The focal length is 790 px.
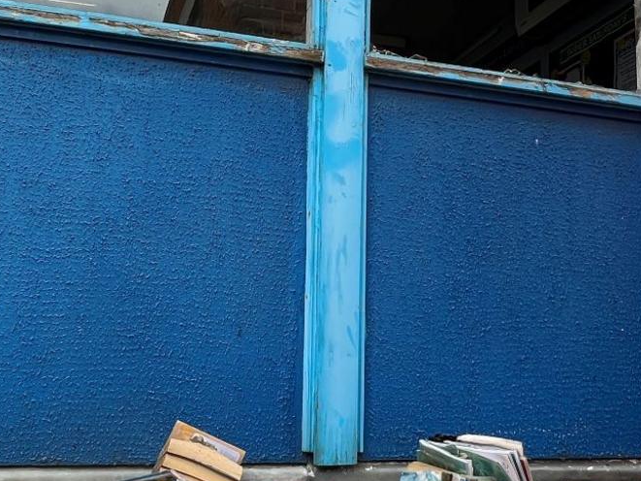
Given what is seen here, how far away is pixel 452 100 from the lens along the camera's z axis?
12.7 ft

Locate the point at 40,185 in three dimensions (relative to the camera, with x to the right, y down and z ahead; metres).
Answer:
(-1.14, -0.21, 3.19)

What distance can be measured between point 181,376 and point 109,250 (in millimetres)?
602

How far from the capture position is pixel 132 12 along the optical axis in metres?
3.51

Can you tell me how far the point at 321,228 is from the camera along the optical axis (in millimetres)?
3500

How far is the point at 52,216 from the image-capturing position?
3.19m

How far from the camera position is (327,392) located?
3.40 meters

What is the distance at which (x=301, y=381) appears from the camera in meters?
3.43

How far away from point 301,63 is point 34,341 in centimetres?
166

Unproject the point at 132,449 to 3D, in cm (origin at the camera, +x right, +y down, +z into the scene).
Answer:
(-76, 85, 315)

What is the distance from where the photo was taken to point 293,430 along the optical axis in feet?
11.1

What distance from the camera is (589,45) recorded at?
21.8ft

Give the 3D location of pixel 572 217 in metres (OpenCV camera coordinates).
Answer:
(1.24, -0.10, 3.96)

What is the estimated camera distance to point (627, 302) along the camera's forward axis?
3983mm

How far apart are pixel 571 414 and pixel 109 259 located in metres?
2.29

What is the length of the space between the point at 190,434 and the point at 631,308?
2.29 m
